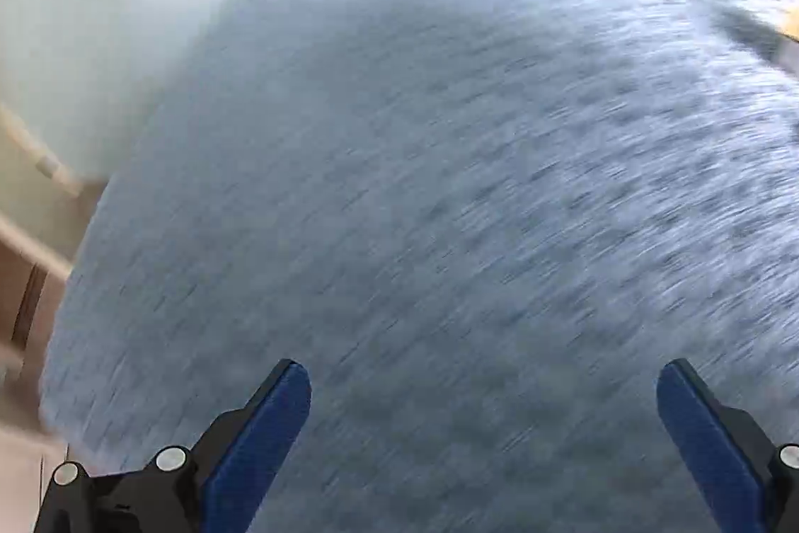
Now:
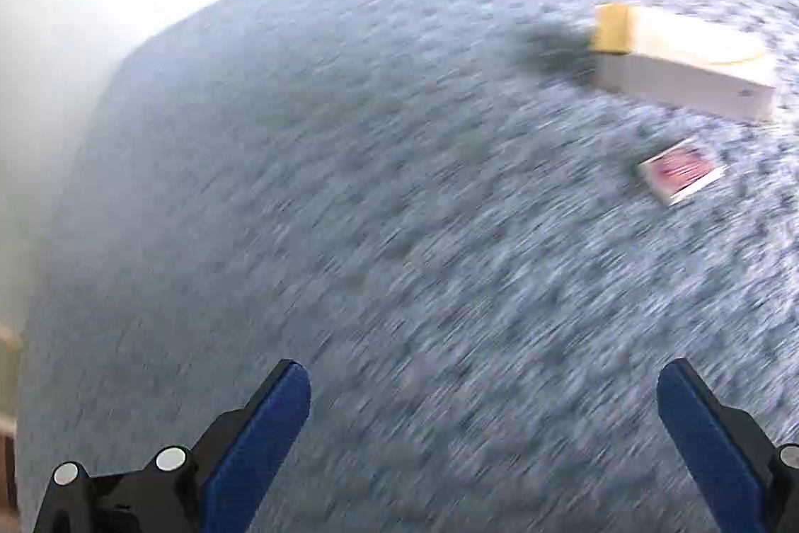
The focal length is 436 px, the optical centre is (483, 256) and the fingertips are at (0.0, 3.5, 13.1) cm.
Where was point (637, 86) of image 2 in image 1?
out of view
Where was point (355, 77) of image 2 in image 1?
out of view
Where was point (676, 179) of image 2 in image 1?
out of view
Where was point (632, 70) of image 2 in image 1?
out of view
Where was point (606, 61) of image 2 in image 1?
[788, 45]
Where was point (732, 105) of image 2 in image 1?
out of view
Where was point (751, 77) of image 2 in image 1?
out of view
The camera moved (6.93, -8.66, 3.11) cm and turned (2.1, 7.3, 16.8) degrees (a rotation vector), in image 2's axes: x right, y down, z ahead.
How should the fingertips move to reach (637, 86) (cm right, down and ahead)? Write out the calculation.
Match in image 1: out of view, so can't triangulate
Depth ~ 24.6 cm
Right of the camera ~ 9.6 cm
Down from the camera ~ -10.7 cm
From the fingertips = (right, down, depth) - fingertips = (9.6, -10.7, 24.6) - (0.0, 3.5, 13.1) = (9.6, -14.2, 11.5) cm
Would closing now pinch that exact spot? no
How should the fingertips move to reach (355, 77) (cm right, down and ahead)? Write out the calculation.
Match in image 1: out of view, so can't triangulate
Depth ~ 28.1 cm
Right of the camera ~ -9.1 cm
Down from the camera ~ -12.7 cm
From the fingertips = (right, down, depth) - fingertips = (-9.1, -12.7, 28.1) - (0.0, 3.5, 13.1) = (-9.1, -16.2, 15.0) cm
Would closing now pinch that exact spot? no
